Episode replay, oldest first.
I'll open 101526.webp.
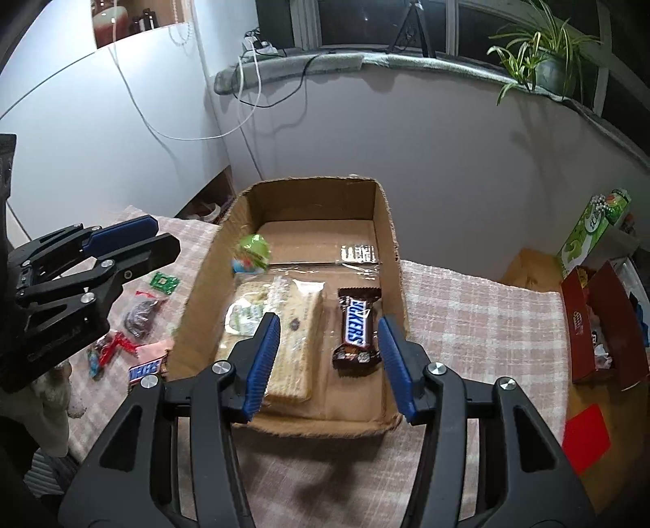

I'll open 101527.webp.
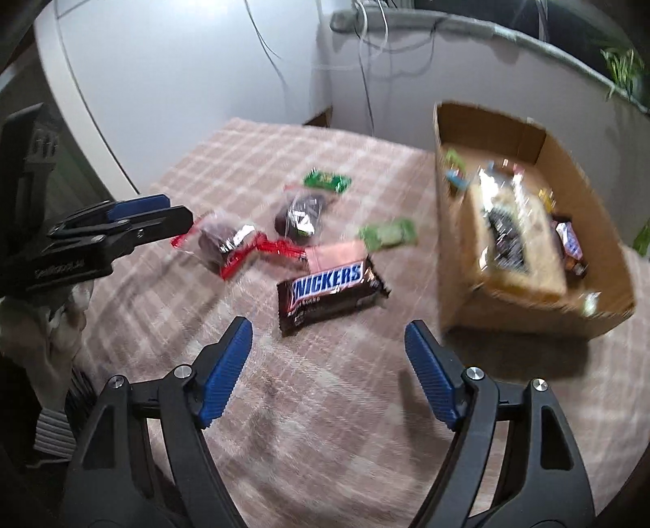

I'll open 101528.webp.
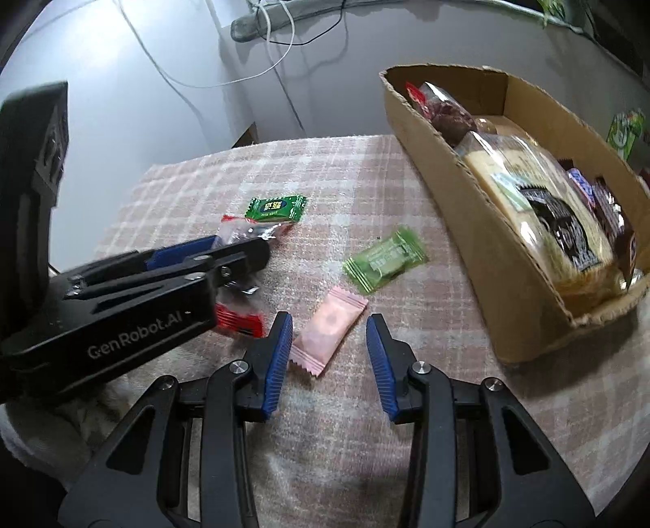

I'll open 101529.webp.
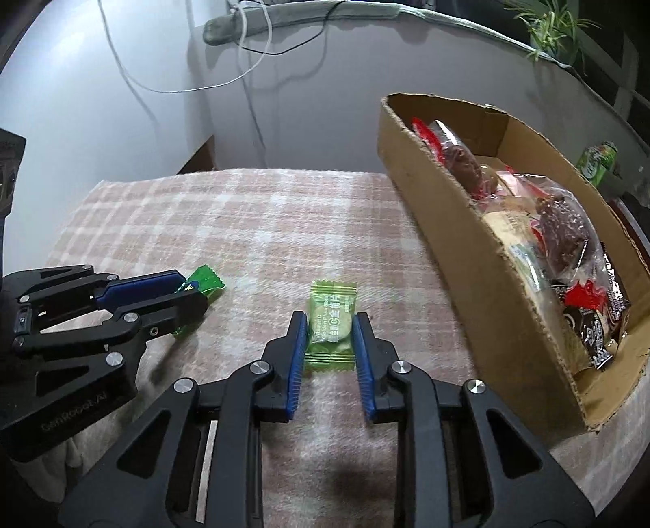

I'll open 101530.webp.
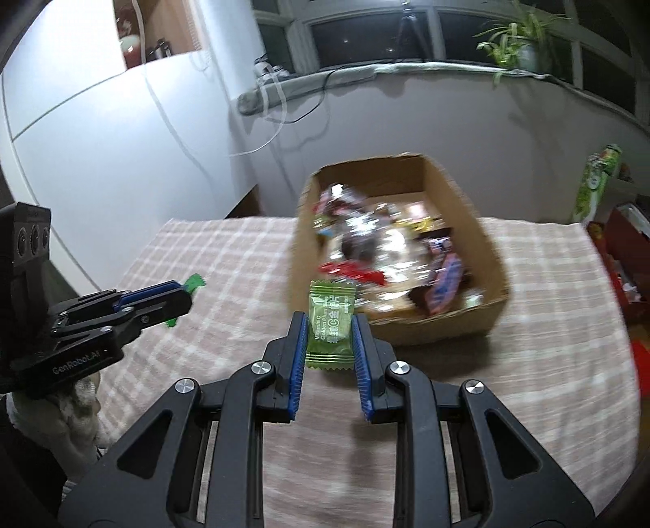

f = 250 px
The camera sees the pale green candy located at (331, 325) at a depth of 0.12 m.
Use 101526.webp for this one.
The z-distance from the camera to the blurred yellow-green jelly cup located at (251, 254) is 0.26 m.
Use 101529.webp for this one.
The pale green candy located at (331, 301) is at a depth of 0.12 m.
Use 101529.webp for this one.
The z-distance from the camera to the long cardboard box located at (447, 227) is 0.12 m.
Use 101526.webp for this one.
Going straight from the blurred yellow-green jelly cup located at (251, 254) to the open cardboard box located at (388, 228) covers 0.14 m.
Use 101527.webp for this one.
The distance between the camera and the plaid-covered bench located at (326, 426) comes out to 0.13 m.
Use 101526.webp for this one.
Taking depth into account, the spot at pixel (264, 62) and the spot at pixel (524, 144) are 0.64 m apart.
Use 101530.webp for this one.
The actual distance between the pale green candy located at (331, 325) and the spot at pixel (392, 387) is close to 0.05 m.
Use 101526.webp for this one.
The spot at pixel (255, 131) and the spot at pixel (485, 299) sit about 0.68 m from each other.
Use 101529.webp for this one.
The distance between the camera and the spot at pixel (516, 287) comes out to 0.07 m.
